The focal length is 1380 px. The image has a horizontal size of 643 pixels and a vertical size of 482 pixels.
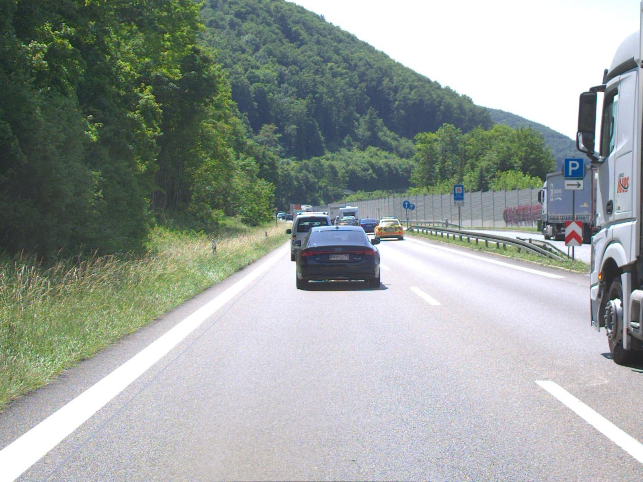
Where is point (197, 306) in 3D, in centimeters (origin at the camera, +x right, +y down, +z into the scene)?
(-219, 115, 2436)

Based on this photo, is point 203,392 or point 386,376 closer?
point 203,392

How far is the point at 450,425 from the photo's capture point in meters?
10.3

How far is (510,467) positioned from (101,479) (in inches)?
98.3

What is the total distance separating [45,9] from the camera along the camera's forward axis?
30.5 meters

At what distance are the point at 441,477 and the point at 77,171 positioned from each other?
2039 cm

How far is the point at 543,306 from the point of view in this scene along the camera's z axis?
2424 cm

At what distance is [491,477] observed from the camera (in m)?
8.23

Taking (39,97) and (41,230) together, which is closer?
(39,97)

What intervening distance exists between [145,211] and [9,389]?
34300 millimetres

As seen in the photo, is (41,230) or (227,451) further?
(41,230)

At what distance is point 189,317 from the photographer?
2126 centimetres

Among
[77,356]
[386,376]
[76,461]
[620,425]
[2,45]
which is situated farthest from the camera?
[2,45]

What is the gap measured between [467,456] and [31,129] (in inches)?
755

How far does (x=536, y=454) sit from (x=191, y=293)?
1749 centimetres

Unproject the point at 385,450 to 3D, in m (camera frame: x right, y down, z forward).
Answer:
(0.43, 1.39, 9.23)

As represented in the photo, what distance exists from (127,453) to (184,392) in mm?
3095

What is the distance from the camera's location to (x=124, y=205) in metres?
41.1

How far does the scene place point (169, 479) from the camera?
8.16 meters

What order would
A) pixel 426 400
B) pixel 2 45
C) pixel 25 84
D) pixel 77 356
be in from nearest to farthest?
pixel 426 400
pixel 77 356
pixel 2 45
pixel 25 84

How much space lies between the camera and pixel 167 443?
31.0 feet

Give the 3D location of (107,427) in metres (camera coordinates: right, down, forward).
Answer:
(-1.57, 1.36, 10.10)

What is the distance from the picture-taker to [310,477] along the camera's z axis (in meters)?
8.24
